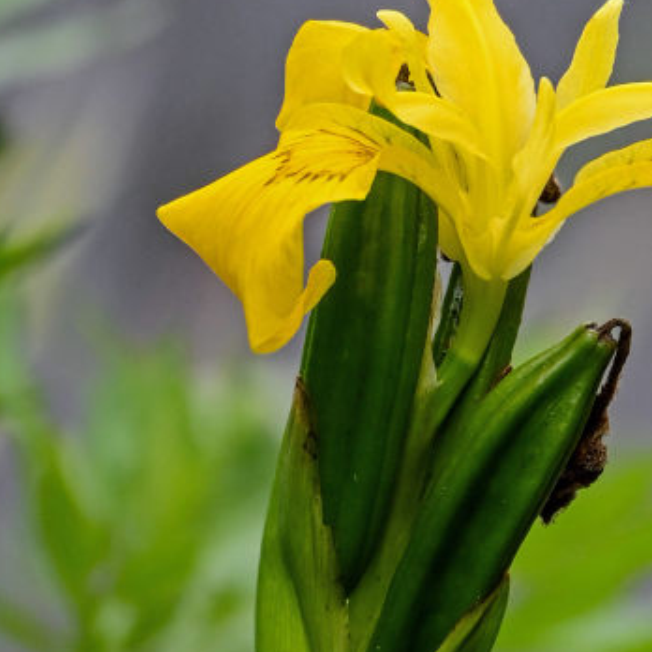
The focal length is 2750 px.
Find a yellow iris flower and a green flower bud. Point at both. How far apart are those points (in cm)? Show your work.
Yellow iris flower: pixel (497, 165), depth ≈ 31.7 cm
Green flower bud: pixel (370, 358), depth ≈ 31.0 cm
Difference in the image plane ≈ 2.7 cm
Depth difference = 31.7 − 31.0 = 0.7 cm
Total distance = √(difference in the image plane² + depth difference²) = √(2.7² + 0.7²) = 2.8 cm
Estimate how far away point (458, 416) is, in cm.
31.7
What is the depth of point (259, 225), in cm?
30.7
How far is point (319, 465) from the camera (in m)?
0.314
